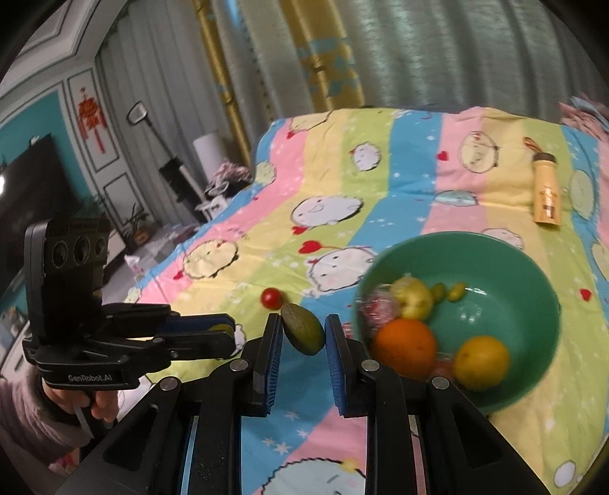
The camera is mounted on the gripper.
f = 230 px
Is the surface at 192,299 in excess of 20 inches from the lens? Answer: no
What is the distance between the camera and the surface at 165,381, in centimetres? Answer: approximately 7 centimetres
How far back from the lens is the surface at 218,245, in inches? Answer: approximately 21 inches
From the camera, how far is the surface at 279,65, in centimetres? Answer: approximately 81 centimetres
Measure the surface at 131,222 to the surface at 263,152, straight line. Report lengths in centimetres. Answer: approximately 211 centimetres
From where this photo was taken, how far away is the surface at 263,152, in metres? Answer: approximately 0.69 metres
